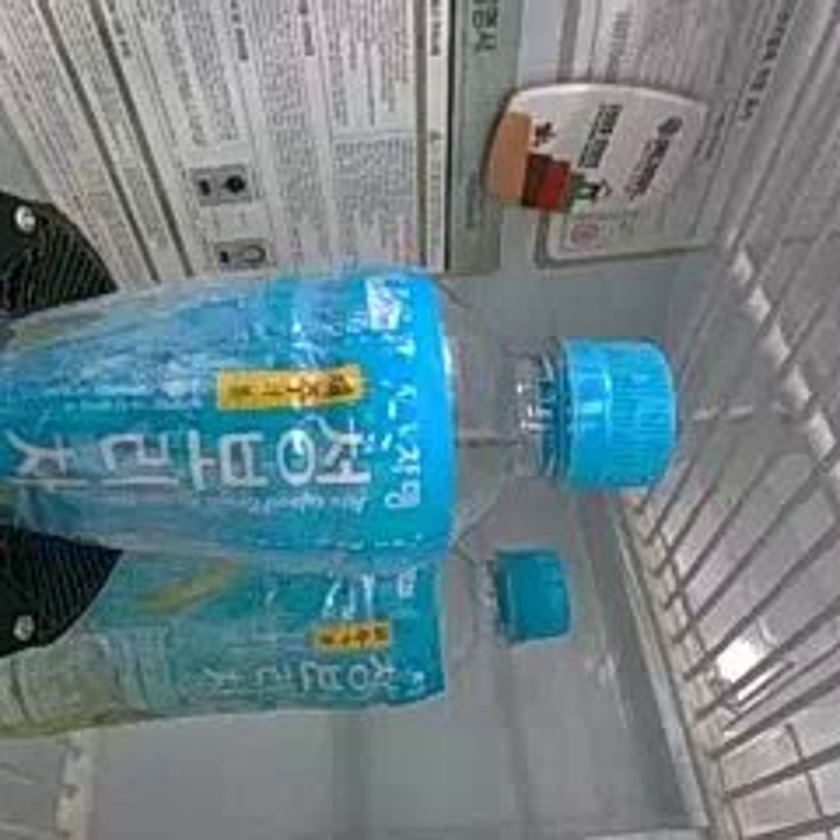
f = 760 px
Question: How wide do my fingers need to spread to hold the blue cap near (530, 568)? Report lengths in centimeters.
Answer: approximately 2.2 cm

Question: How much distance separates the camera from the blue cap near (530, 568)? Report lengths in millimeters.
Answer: approximately 253 mm

